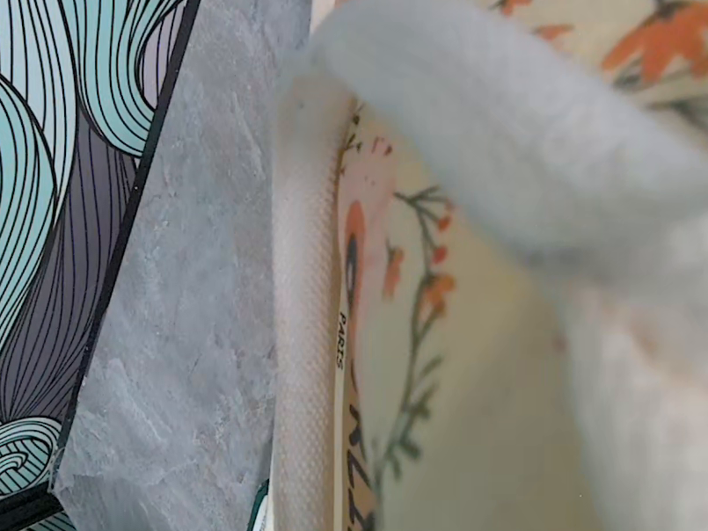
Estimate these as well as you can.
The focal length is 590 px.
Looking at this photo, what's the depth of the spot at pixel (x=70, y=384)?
Around 0.730 m.

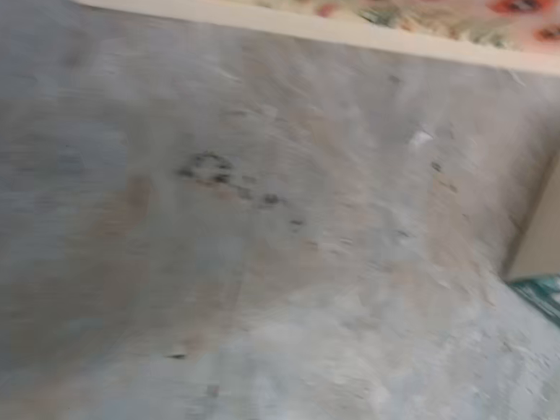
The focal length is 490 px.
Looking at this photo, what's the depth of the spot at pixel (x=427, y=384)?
Around 0.235 m.

